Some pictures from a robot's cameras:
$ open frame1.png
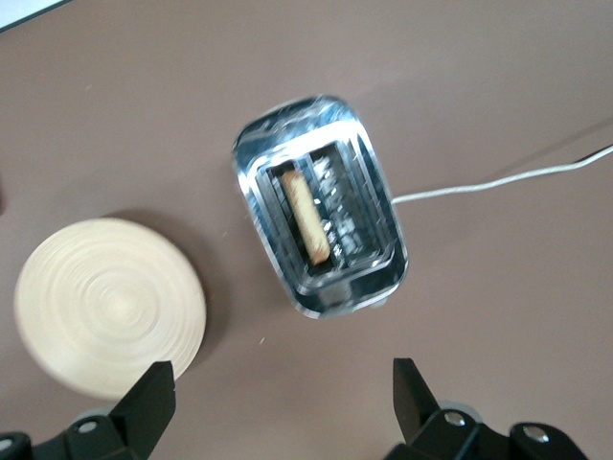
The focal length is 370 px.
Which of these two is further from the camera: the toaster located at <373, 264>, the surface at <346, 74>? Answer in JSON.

{"value": "surface at <346, 74>"}

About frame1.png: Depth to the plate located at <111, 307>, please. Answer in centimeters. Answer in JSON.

{"value_cm": 61.4}

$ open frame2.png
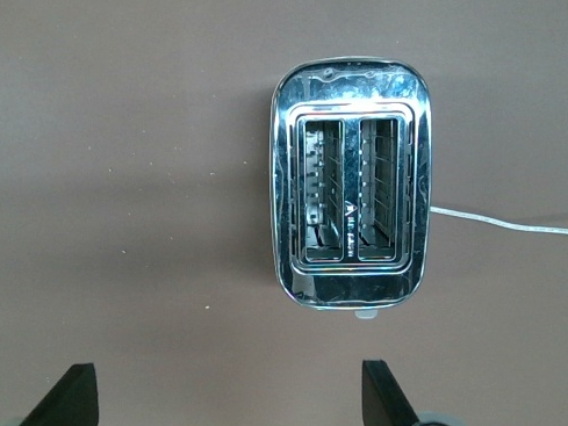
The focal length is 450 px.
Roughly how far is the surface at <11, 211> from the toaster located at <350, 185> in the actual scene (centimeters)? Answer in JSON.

{"value_cm": 48.7}

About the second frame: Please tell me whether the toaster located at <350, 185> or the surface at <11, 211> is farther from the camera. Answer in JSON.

{"value": "surface at <11, 211>"}

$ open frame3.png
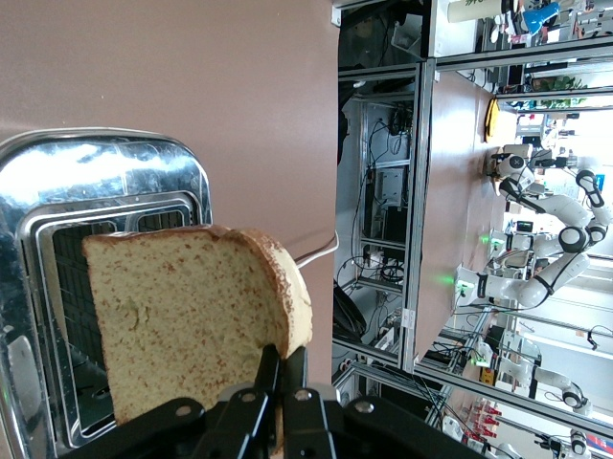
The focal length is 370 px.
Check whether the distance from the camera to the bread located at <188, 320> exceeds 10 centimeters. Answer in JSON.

{"value": true}

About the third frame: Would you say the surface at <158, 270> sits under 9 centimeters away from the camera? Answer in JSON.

{"value": false}

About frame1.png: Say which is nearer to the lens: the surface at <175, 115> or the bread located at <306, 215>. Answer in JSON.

{"value": "bread located at <306, 215>"}

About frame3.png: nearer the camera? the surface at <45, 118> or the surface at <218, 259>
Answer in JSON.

{"value": "surface at <218, 259>"}

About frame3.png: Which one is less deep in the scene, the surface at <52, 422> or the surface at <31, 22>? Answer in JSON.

{"value": "surface at <52, 422>"}

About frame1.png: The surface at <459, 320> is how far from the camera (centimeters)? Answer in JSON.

{"value_cm": 62.8}

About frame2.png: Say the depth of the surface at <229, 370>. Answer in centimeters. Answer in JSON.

{"value_cm": 66.4}

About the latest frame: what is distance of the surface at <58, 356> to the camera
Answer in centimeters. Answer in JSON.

{"value_cm": 21.6}

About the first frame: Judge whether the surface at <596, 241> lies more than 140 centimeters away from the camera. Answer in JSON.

{"value": false}

